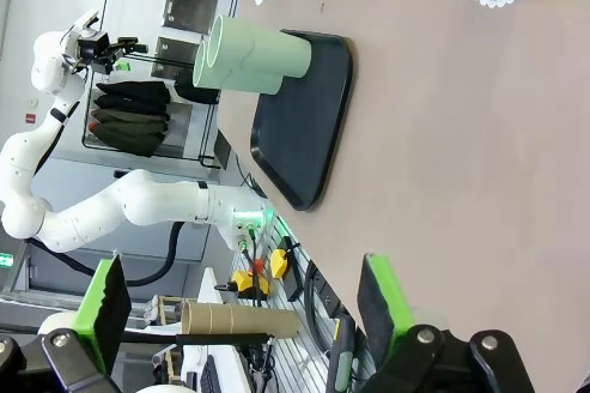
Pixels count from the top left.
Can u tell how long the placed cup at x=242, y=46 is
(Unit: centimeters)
~17.1 cm.
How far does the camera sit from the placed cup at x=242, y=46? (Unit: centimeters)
~65.0 cm.
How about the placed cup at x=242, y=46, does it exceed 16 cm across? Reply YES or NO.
NO.
